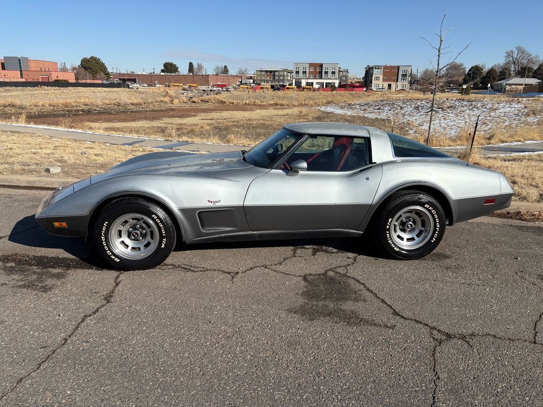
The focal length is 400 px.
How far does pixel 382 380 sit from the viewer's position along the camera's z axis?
241cm

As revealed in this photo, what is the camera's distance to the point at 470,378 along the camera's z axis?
243 centimetres

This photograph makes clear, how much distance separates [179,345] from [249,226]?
4.63 feet

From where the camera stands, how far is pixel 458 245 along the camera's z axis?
462 centimetres

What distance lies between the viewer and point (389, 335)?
2.87 m

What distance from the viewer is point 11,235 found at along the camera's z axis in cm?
467

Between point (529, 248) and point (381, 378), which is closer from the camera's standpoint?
point (381, 378)

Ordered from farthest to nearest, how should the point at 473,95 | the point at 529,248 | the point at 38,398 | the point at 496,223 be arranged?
the point at 473,95
the point at 496,223
the point at 529,248
the point at 38,398

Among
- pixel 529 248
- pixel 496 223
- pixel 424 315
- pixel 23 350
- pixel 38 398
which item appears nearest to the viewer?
pixel 38 398

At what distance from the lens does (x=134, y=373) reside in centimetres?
243

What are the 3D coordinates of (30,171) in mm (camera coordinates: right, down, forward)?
(-4594, -615, 7598)

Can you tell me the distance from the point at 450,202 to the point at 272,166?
1.88m

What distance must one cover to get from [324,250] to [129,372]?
2.52m

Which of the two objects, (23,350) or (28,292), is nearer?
(23,350)

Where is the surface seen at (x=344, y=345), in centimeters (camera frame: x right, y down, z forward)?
(50, 98, 275)

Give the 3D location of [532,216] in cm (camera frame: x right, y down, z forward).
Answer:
(367, 19, 561)

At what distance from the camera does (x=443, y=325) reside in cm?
298

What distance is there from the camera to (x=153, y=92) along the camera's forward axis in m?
68.8

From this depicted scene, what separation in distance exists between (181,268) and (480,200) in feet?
10.4

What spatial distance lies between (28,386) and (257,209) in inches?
86.1

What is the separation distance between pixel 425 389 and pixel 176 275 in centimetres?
231

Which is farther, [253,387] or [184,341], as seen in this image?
[184,341]

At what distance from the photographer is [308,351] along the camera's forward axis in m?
2.67
